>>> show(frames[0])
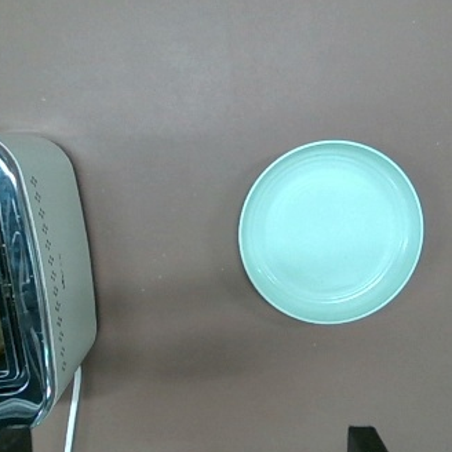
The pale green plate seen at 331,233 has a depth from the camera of 589 mm.
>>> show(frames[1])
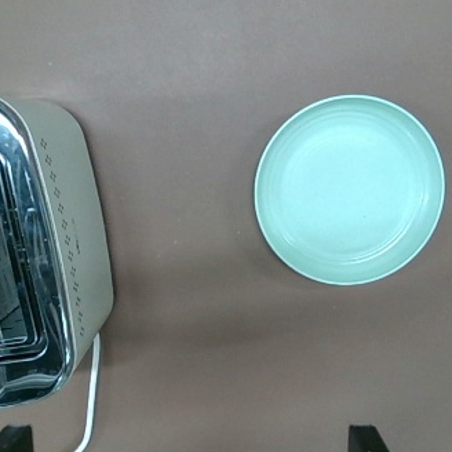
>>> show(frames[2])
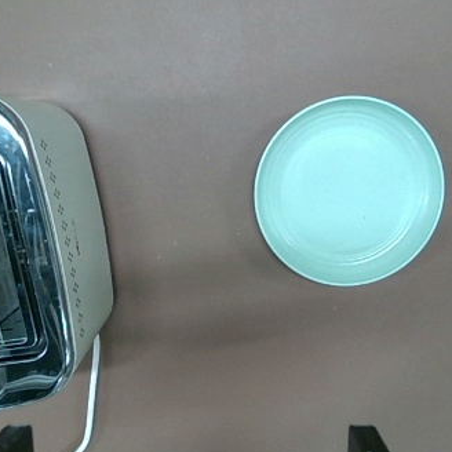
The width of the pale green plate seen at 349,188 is 199 mm.
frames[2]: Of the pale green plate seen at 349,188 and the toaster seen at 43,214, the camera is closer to the toaster.
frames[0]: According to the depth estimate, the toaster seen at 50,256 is 442 mm from the camera.
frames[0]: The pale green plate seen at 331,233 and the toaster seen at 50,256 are 300 mm apart.
